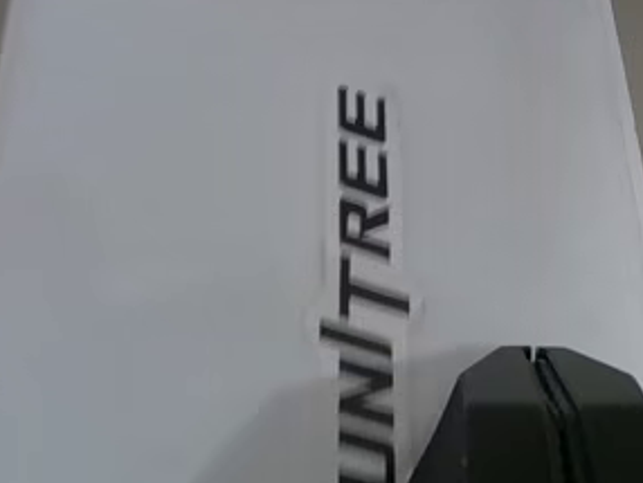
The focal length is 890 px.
(1) depth from camera for the printed UNITREE logo at column 374, row 295
Solution: 9.8cm
(2) How far is the spot at column 142, row 398 located from the printed UNITREE logo at column 374, row 295?
Solution: 2.7cm
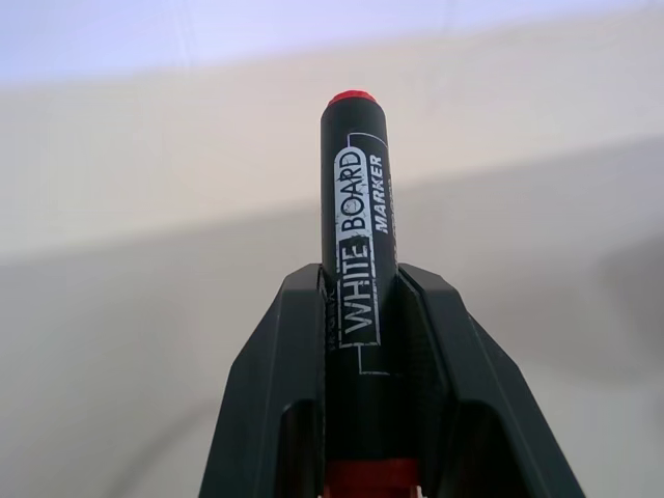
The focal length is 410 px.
(3) depth from camera for the spot at column 441, row 461
Solution: 6.1cm
(4) How far is the spot at column 344, row 239 located from the marker at column 353, row 209?
Solution: 0.8cm
